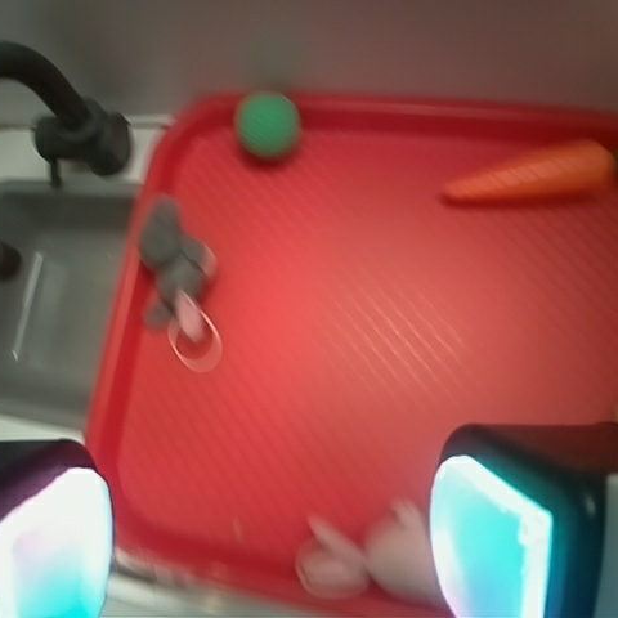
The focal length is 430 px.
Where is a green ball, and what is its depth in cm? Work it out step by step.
Location: (268, 129)
Edge pixels: (267, 93), (267, 159)
Size in pixels = 159 - 93 = 66 px
True size ≈ 4.6 cm
Distance from the camera = focal length · true size / size in pixels = 430 · 4.6 / 66 = 30.0 cm
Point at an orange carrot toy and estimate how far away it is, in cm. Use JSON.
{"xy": [572, 168], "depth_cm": 24.7}
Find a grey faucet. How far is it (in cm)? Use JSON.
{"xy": [85, 134], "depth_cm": 30.6}
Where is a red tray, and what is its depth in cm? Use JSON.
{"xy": [386, 316], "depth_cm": 27.0}
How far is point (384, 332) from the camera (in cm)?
26.9
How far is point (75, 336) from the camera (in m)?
0.325
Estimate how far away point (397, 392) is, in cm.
26.0
